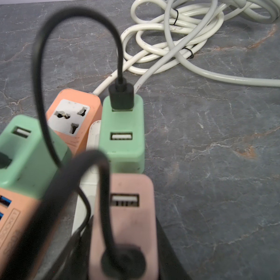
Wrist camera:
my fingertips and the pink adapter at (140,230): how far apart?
The fingertips are 3.6cm from the pink adapter at (140,230).

